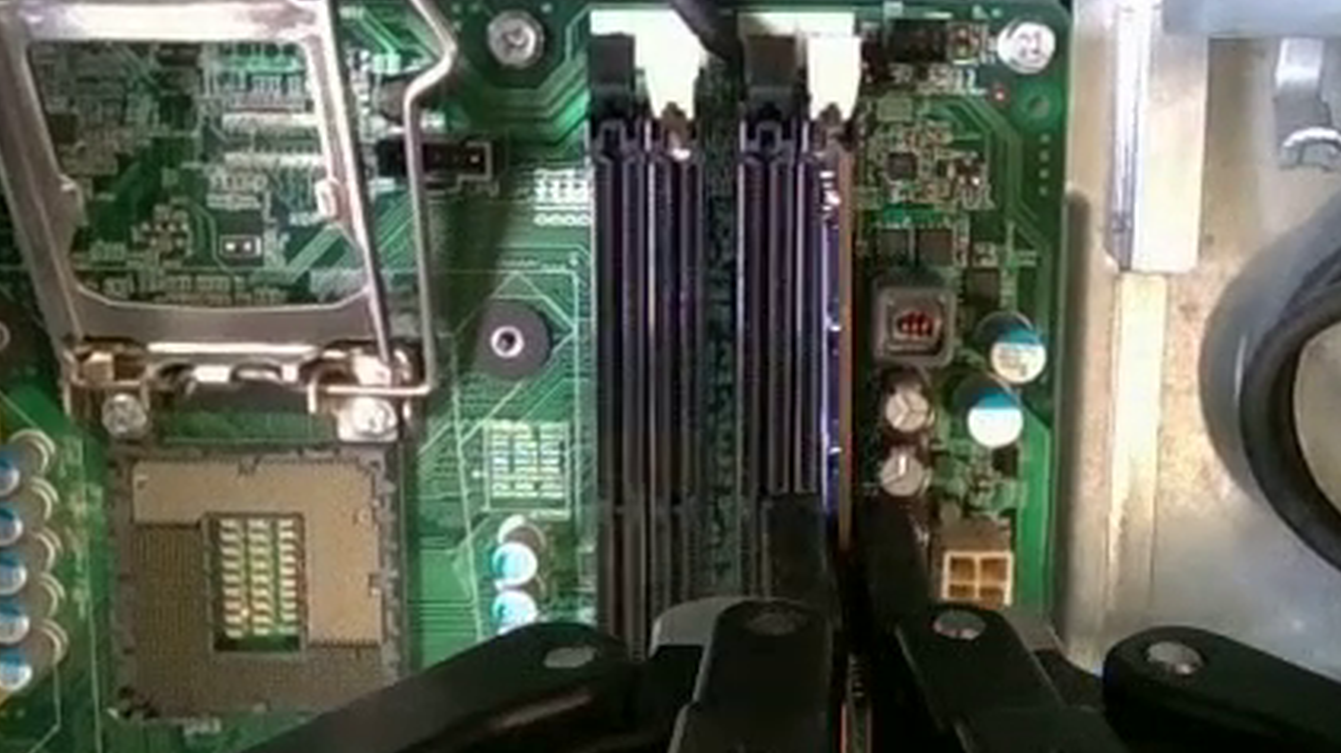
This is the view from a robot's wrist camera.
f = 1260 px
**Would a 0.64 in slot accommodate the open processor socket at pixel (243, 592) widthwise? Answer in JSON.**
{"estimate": false}

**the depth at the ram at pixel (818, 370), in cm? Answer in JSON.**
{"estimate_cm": 16.2}

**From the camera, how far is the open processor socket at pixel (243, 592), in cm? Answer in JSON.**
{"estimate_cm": 18.6}

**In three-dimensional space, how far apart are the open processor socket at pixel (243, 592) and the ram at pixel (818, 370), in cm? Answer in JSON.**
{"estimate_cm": 9.5}

